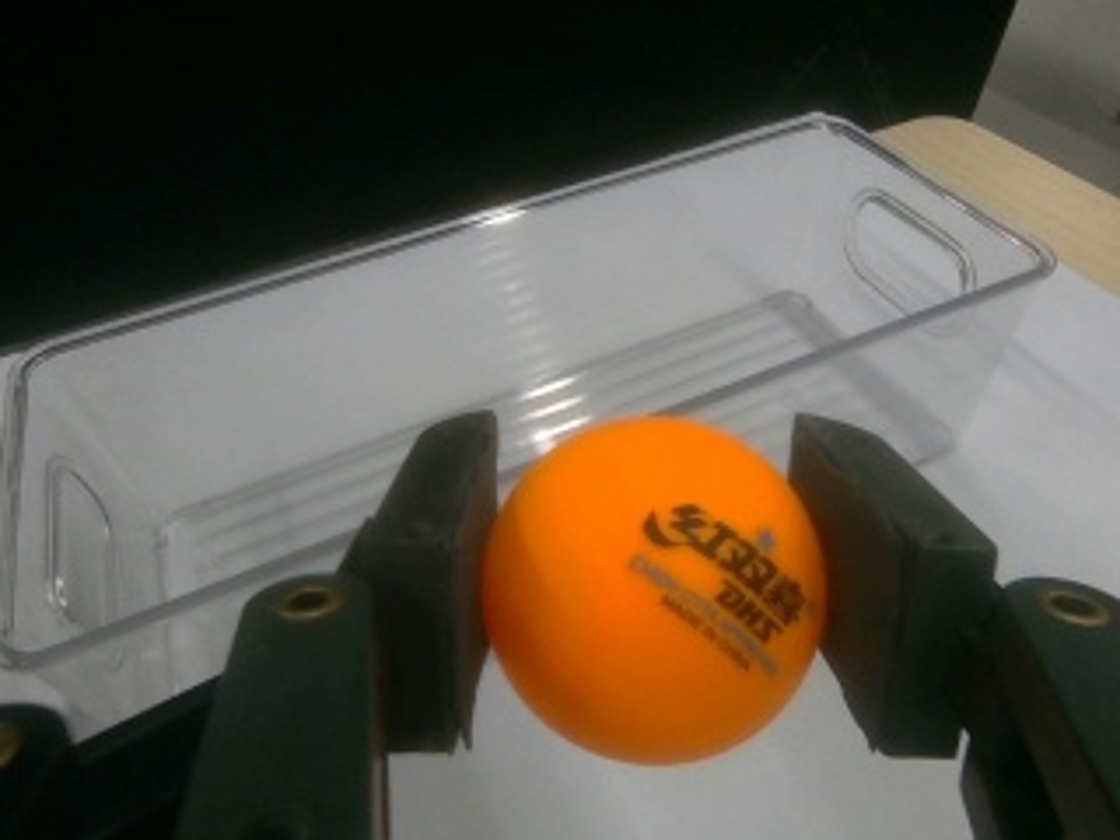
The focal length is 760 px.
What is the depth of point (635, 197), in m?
0.243
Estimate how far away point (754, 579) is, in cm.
6.9
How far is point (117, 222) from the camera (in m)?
0.919
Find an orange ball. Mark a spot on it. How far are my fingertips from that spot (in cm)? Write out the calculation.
Where the fingertips would meet: at (632, 478), depth: about 11.2 cm
Orange ball: at (652, 568), depth: about 6.7 cm
Ahead = object depth - fingertip depth = 6.7 - 11.2 = -4.5 cm
Right of the fingertips: about -0.2 cm
Down from the fingertips: about 0.5 cm
Total distance = sqrt(ahead^2 + right^2 + down^2) = sqrt((-4.5)^2 + (-0.2)^2 + 0.5^2) = 4.5 cm
